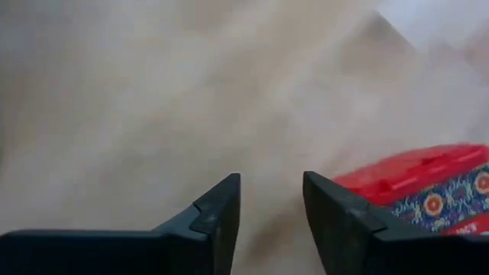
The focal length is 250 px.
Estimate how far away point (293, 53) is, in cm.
14.6
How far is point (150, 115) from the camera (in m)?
0.13
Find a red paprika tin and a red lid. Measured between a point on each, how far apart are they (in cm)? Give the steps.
Red paprika tin: at (426, 182), depth ≈ 13.2 cm
Red lid: at (393, 179), depth ≈ 13.0 cm
Gap across the image ≈ 2.0 cm
Depth gap = 13.2 − 13.0 = 0.2 cm
Total distance = √(gap across the image² + depth gap²) = √(2.0² + 0.2²) = 2.0 cm
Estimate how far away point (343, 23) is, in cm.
15.3
